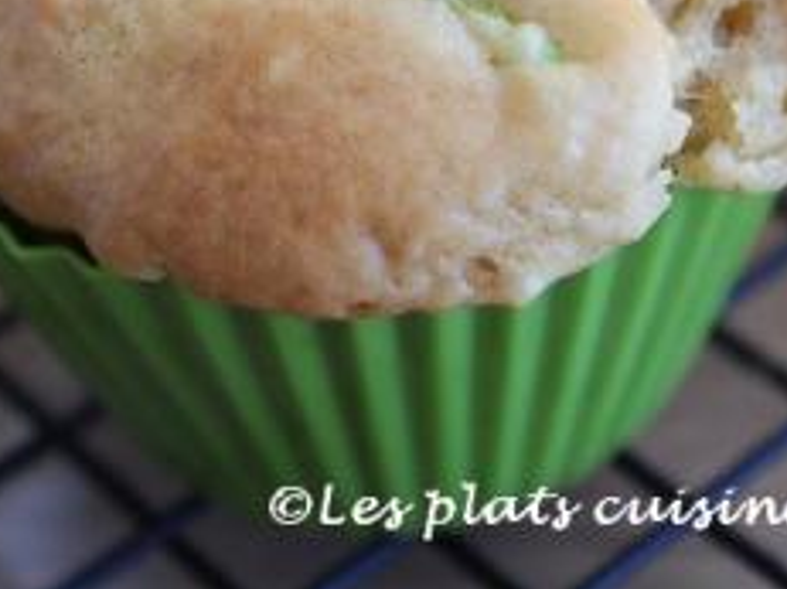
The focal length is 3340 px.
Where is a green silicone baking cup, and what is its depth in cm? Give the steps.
Position in the image: (379, 362)
Edges: (73, 362), (693, 355)
Apparent span = sqrt((693 - 73)**2 + (362 - 355)**2) = 620 px
Physical span ~ 4.9 cm
Distance = focal length * physical span / apparent span = 3340 * 4.9 / 620 = 26.4 cm
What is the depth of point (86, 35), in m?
0.254
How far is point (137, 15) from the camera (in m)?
0.254
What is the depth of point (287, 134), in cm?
24.4
